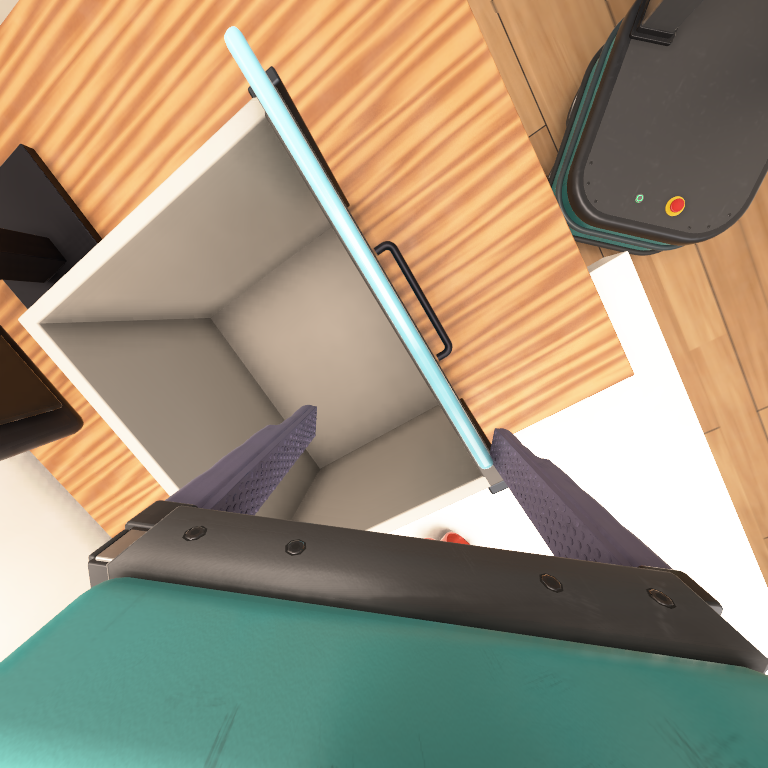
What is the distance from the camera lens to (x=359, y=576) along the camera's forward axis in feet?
0.194

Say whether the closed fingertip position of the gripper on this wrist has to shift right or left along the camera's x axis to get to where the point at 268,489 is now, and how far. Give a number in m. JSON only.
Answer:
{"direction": "left", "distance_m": 0.069}

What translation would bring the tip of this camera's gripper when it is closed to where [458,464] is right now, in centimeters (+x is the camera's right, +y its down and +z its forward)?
(5.8, 4.2, 6.3)

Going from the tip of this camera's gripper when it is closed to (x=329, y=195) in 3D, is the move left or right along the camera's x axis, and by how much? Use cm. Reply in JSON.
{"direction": "left", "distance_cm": 4.4}

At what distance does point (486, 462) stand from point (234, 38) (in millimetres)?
267

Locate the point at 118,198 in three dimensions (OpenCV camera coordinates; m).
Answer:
(-0.393, -0.275, 0.412)

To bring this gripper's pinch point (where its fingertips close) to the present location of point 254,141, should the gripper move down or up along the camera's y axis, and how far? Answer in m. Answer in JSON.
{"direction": "up", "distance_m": 0.205}

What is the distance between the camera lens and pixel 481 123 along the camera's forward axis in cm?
35.2

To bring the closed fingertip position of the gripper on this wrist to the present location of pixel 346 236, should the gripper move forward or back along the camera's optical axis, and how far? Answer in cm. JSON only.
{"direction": "back", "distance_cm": 4.9}

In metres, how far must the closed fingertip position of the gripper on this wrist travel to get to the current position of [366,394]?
0.247

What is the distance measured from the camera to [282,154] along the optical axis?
0.723 ft

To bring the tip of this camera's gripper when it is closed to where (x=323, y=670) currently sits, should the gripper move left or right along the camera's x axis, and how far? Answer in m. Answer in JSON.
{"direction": "left", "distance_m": 0.023}

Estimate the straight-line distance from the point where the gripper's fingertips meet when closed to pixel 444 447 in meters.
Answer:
0.125

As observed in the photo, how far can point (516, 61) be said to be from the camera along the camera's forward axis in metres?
0.922

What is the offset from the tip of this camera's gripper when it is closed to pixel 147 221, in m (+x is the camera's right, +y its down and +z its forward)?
(-0.188, -0.155, 0.001)

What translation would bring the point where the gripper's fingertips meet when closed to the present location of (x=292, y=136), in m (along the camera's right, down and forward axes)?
(-0.062, -0.165, -0.059)

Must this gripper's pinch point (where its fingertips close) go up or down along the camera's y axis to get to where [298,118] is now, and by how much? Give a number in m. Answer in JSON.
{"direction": "up", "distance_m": 0.236}

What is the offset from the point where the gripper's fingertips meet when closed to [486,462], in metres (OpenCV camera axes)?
(0.053, 0.016, -0.022)
